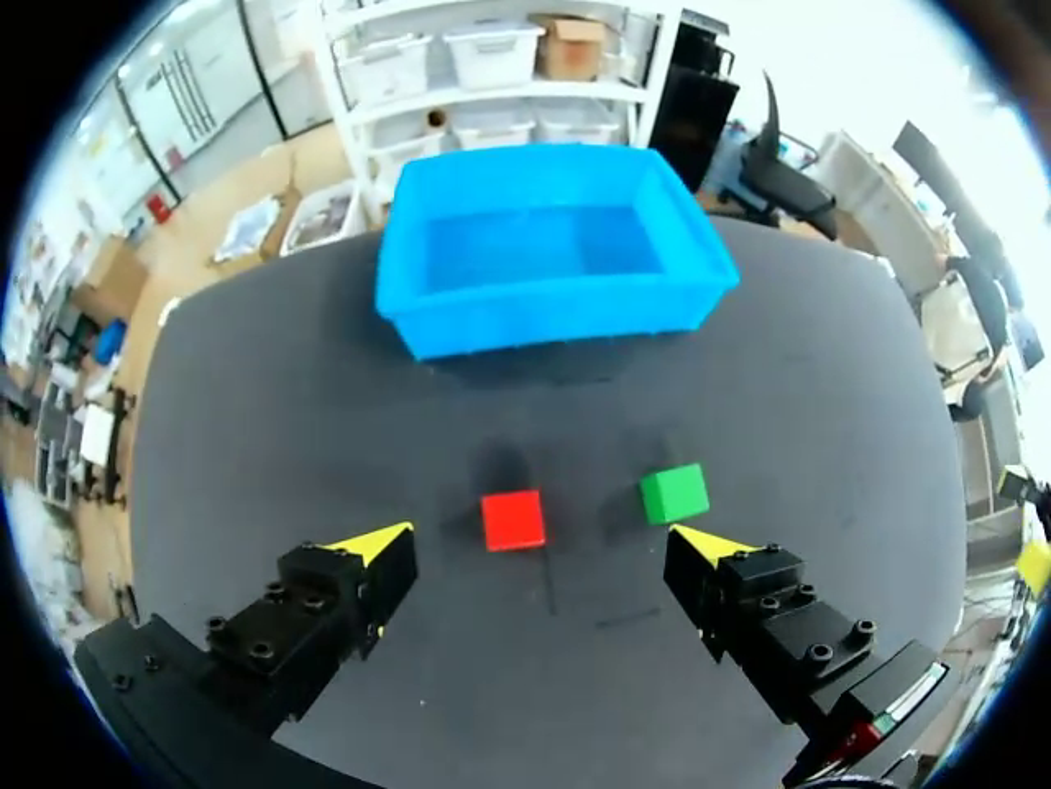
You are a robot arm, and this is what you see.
Give me the width of the red cube at 513,520, please. Answer in cm.
Answer:
About 3.3 centimetres
Q: distance between the green cube at 674,490 and the box at 550,247? Answer in cm.
Answer:
About 21.9 centimetres
